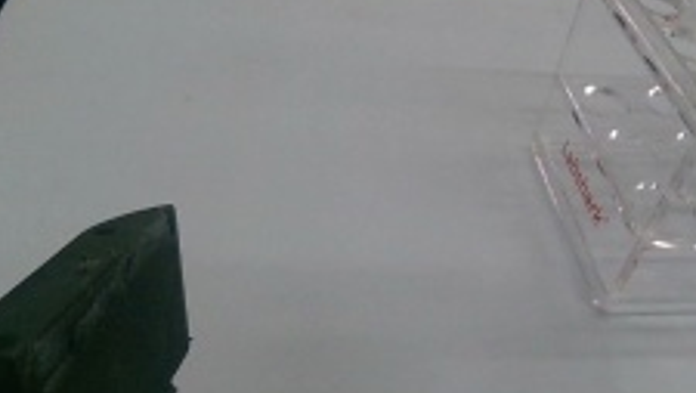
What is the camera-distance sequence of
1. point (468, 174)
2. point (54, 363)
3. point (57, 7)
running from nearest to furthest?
point (54, 363)
point (468, 174)
point (57, 7)

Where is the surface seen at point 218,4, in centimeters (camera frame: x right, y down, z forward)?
(-5.7, -8.5, 30.9)

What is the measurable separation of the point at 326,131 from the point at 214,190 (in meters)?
0.05

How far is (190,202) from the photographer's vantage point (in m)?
0.22

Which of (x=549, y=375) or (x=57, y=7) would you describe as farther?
(x=57, y=7)

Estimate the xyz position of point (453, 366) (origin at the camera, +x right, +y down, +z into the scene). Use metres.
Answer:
(0.029, 0.047, 0.182)

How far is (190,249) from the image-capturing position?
20.6 centimetres

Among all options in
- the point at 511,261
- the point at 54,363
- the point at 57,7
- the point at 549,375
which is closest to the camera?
the point at 54,363

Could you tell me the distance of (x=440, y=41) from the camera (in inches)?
11.95

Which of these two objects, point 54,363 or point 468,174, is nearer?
point 54,363

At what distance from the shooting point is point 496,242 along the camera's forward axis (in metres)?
0.22

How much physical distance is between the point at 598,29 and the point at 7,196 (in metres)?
0.20

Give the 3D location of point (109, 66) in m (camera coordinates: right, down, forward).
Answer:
(-0.092, -0.050, 0.270)

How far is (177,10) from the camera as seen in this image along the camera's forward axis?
0.30 meters

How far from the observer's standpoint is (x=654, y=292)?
0.667ft

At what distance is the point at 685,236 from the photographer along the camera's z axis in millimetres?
194

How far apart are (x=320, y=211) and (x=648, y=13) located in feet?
0.38

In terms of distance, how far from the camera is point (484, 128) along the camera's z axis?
0.26m

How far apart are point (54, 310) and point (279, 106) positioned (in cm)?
19.8

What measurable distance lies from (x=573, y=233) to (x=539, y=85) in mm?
91

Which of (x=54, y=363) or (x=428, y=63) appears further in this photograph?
(x=428, y=63)

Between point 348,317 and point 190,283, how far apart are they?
4.7 centimetres

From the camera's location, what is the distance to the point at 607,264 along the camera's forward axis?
206 millimetres
